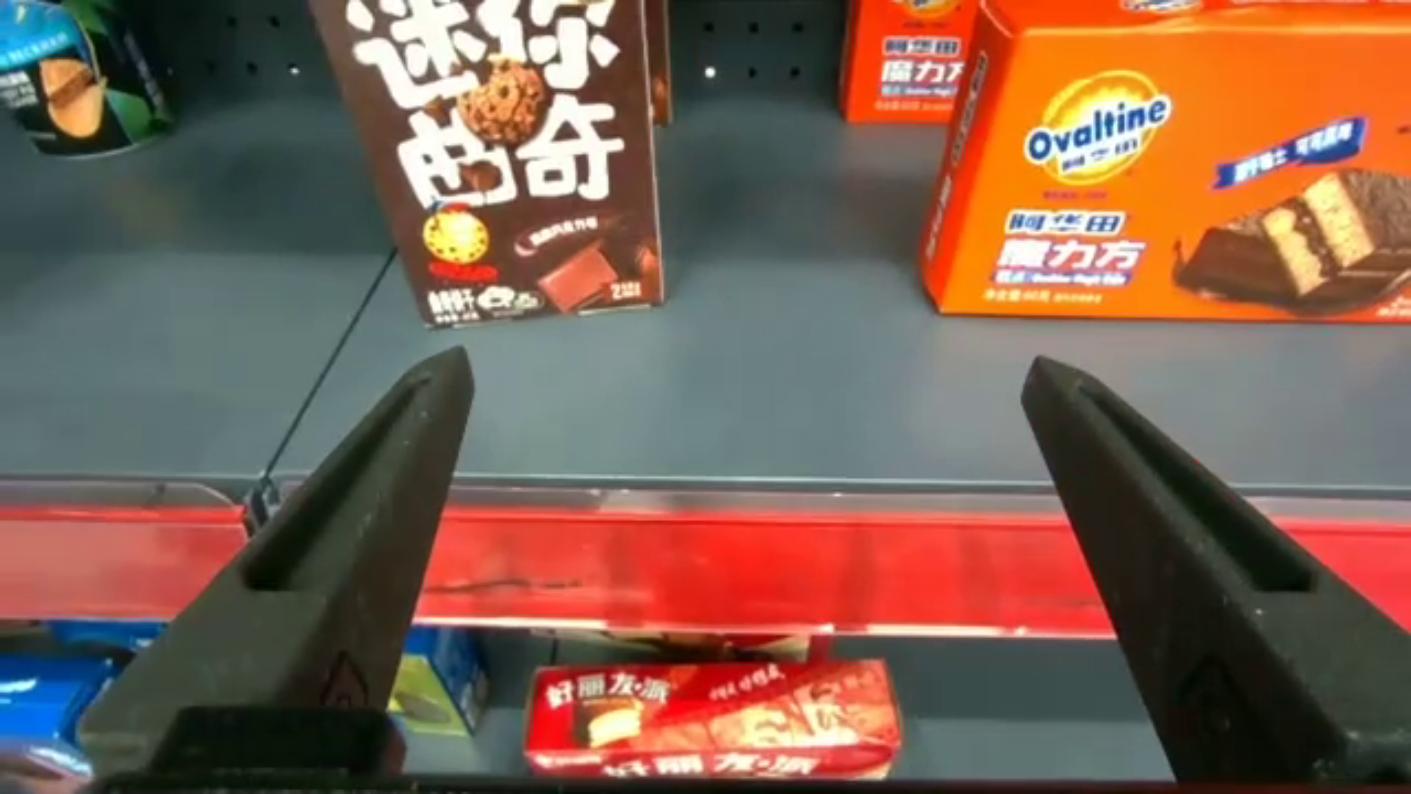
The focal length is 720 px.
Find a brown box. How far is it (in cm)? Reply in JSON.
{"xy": [519, 155], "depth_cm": 22.7}
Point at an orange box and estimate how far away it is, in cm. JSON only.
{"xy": [1169, 155], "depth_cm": 22.9}
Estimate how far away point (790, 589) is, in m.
0.222
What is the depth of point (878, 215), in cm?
33.2
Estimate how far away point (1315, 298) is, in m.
0.262
